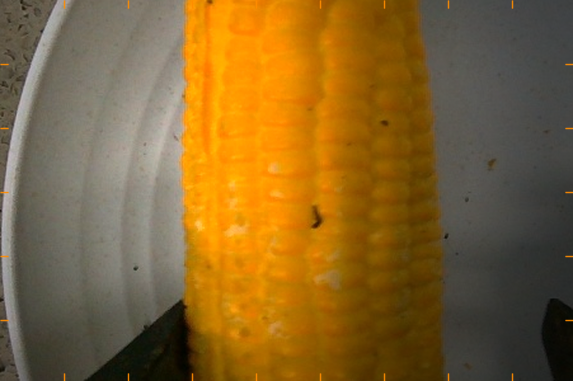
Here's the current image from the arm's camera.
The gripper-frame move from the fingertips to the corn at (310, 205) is 0.9 centimeters to the left, 3.1 centimeters up and 1.1 centimeters back.
